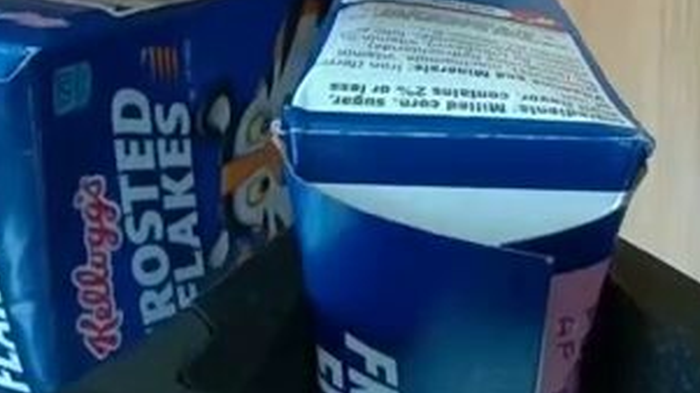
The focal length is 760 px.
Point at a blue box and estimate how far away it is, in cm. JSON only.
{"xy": [445, 273], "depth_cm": 7.4}
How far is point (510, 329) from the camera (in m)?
0.075
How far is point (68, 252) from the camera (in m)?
0.104
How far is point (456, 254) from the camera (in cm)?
7.3
